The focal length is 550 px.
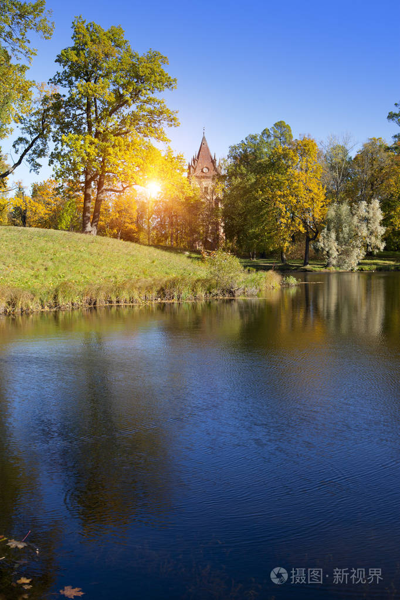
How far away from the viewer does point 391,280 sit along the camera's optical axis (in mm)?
40500

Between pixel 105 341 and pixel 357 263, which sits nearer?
pixel 105 341

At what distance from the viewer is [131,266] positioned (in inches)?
1344

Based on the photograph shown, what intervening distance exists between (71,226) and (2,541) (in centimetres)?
6747

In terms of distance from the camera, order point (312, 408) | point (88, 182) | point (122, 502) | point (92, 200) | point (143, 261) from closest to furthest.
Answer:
point (122, 502) < point (312, 408) < point (143, 261) < point (88, 182) < point (92, 200)

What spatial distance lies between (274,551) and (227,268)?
2330 cm

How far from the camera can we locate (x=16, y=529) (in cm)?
487

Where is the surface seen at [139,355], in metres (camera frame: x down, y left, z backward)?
(1.33, 1.45, -13.20)

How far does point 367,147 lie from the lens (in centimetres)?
6981

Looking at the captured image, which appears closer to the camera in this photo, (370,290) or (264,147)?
(370,290)

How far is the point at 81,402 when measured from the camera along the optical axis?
906cm

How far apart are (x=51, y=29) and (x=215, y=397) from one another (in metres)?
29.3

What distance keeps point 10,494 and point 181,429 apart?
262 cm

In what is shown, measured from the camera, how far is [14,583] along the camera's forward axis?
4109 mm

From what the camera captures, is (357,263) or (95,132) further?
(357,263)

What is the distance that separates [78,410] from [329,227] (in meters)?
49.5

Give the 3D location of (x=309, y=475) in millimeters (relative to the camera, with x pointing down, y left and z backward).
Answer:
(1912, -1192, -5980)

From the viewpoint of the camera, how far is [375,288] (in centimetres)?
3406

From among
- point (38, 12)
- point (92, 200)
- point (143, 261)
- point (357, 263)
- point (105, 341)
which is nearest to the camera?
point (105, 341)

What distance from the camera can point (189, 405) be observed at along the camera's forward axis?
8805 mm

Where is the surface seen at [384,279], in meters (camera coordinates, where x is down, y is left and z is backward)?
(-1.58, -14.17, -42.16)

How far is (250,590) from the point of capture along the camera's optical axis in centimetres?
403

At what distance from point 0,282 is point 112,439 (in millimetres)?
20650
